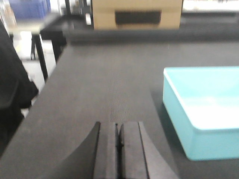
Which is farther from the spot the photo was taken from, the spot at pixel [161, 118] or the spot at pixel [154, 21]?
the spot at pixel [154, 21]

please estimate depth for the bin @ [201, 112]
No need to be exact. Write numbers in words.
twenty inches

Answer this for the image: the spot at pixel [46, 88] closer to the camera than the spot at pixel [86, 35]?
yes

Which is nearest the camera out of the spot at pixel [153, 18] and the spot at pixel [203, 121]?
the spot at pixel [203, 121]

